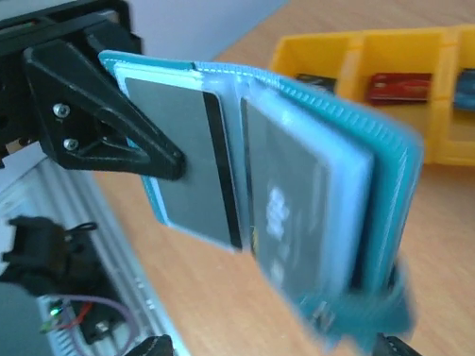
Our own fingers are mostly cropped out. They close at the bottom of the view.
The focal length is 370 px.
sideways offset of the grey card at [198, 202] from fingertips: 1.5 inches to the left
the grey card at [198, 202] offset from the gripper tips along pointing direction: 4.1 inches
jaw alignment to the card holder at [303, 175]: 0.4 inches to the right, 1.3 inches up
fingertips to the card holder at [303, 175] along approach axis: 1.9 inches
